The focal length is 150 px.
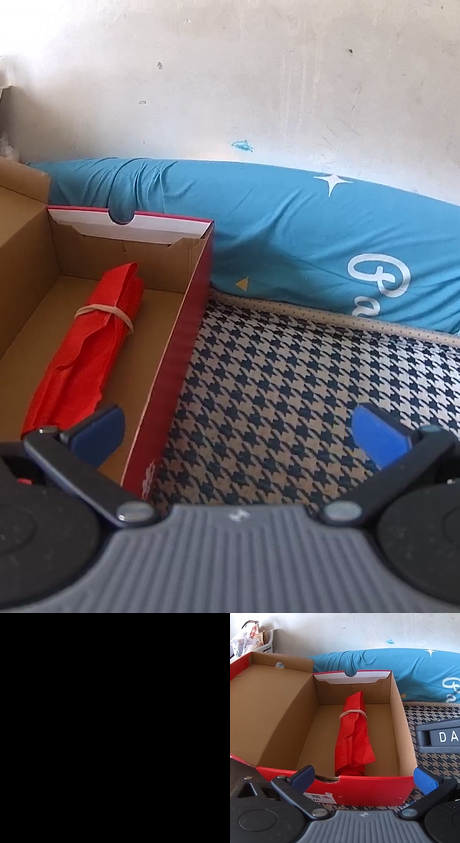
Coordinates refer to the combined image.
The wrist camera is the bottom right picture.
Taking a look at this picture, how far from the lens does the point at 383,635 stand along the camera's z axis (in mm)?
458

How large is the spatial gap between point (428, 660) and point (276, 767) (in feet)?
1.652

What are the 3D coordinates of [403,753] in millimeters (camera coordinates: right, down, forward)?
(107, 47, 268)

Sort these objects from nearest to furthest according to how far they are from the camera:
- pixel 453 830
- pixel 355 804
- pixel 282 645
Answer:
pixel 453 830 → pixel 355 804 → pixel 282 645

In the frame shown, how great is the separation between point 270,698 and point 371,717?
283mm

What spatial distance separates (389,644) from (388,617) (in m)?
0.102

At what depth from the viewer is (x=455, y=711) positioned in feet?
1.336

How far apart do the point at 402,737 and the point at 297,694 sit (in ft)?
0.861

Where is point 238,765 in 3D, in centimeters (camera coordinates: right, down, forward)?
(-19.9, 6.5, 22.9)

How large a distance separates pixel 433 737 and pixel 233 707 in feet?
1.251

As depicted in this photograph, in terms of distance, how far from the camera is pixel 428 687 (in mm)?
429

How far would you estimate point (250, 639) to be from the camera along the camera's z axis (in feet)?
1.391

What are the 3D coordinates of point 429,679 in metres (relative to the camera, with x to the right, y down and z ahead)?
(0.265, -0.156, 0.418)

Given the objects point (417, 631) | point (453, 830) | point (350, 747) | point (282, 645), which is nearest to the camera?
point (453, 830)

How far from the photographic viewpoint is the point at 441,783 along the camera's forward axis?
8.3cm

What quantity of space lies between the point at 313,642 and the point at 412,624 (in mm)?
372

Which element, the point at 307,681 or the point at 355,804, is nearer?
the point at 355,804

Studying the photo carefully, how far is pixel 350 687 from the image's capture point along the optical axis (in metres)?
0.461

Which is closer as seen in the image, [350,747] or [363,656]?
[350,747]

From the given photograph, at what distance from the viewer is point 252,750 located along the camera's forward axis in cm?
23.2

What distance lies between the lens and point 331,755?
0.368m

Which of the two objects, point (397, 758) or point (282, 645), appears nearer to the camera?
point (397, 758)

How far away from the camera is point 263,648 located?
1.580ft
